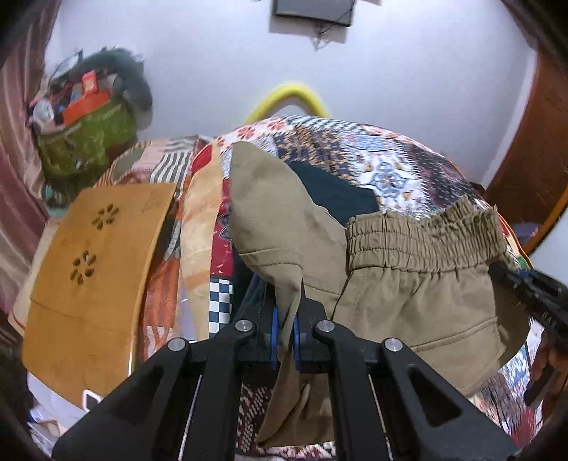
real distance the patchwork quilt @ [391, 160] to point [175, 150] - 64.4 cm.
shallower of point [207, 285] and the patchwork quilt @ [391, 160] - Point [207, 285].
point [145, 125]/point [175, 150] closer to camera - Point [175, 150].
